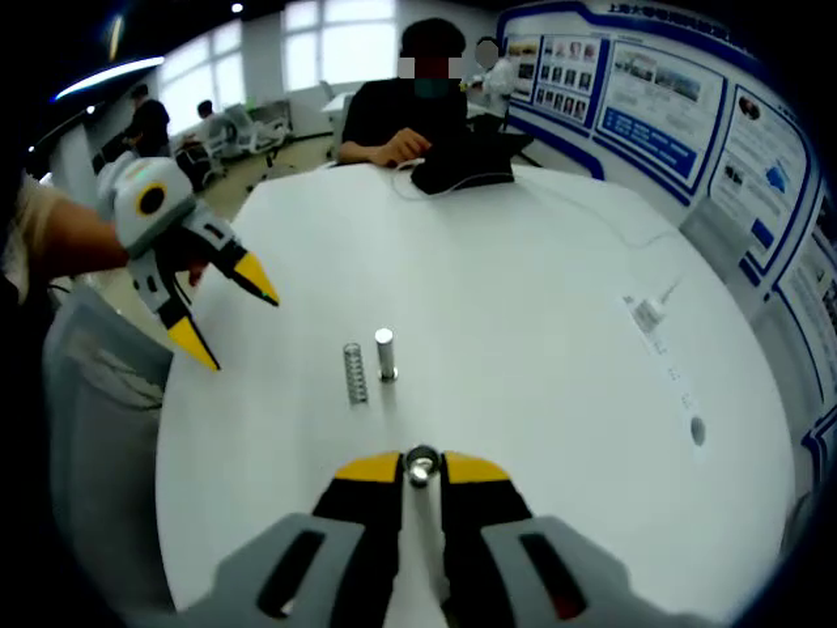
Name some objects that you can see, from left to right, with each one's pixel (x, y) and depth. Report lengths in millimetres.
metal spring: [357, 387]; 214 mm
black laptop: [467, 160]; 432 mm

